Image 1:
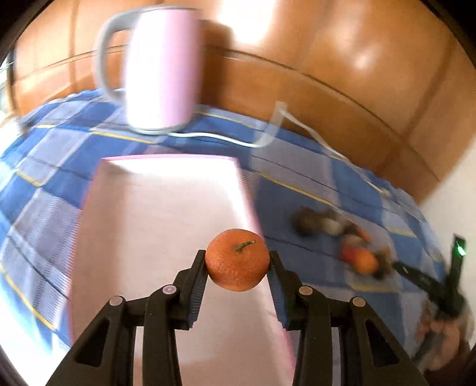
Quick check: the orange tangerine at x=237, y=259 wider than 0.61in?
Yes
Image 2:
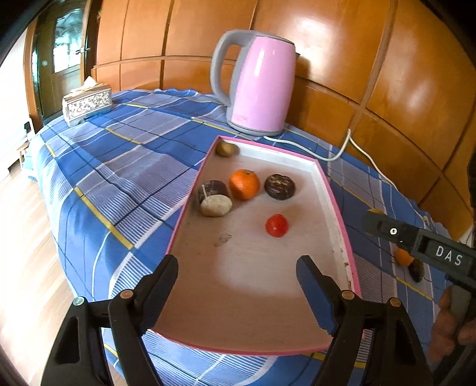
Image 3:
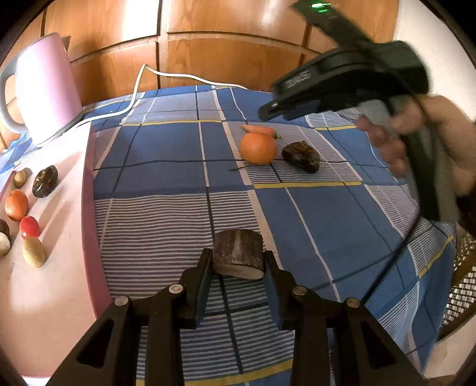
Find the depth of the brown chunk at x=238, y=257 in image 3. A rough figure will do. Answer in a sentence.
I'd say 4in.
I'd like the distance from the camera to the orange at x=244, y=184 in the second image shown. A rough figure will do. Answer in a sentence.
It's about 9in away.
